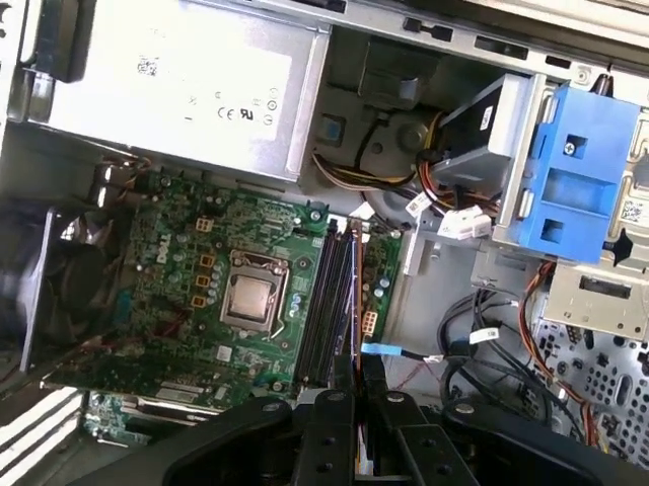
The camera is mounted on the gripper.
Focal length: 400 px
Prompt: If the hand sits mid-frame, which side of it, right or left, has more room to spare because of the blue bracket?
A) right
B) left
Response: B

Prompt: Scanning the picture right to left like Arabic text, which would you reach first, the CPU socket or the blue bracket?
A) the CPU socket
B) the blue bracket
Response: B

Prompt: Is the claim 'the CPU socket is nearer the camera than the blue bracket' true?
A) no
B) yes
Response: A

Prompt: With view-space z negative in front of the camera, would the blue bracket or the CPU socket have a z of greater magnitude? Pick the blue bracket or the CPU socket.
A) the CPU socket
B) the blue bracket
Response: A

